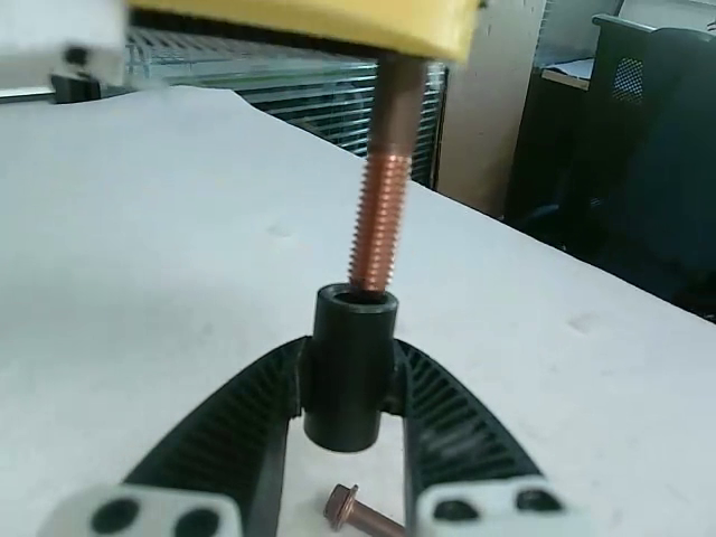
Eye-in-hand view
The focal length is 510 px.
Query: What's the length of the vector from the loose bolt seen at (358, 518) to the black sleeve seen at (349, 363) (inches)?
Result: 4.8 inches.
Query: I'm trying to figure out if the spot at (37, 201) or the black sleeve seen at (349, 363) is closer to the camera. Which?
Result: The black sleeve seen at (349, 363).
Query: Depth reading at the spot at (258, 157) (inches)?
Result: 21.2 inches.
Query: The loose bolt seen at (358, 518): less than 4 inches from camera?
Result: No.
Query: Check whether the distance from the camera to the spot at (179, 298) exceeds 5 inches.
Result: Yes.
